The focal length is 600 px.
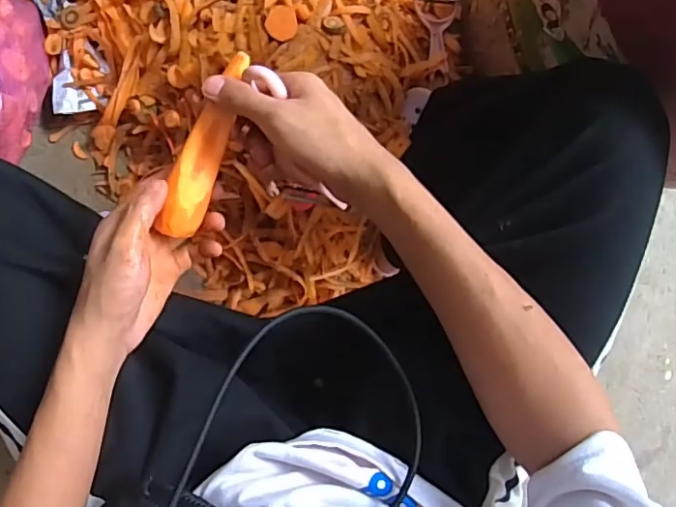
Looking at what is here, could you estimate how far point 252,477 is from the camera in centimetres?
37.7

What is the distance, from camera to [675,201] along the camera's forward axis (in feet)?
2.821

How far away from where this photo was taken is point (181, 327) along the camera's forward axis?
0.425 metres

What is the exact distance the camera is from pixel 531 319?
1.133 feet

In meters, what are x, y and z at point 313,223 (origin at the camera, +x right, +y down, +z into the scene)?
(-0.030, -0.036, 0.728)

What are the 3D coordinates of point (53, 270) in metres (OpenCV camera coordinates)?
(-0.200, 0.012, 0.386)

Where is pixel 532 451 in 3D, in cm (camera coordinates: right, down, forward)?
(12.8, 11.6, 34.3)

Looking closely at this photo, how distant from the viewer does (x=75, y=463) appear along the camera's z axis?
34.3 centimetres

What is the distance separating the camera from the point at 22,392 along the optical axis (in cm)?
37.1

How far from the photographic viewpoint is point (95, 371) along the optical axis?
35.8 centimetres

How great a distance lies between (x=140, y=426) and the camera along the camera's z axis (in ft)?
1.288

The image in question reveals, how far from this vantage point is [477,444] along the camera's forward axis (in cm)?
39.6
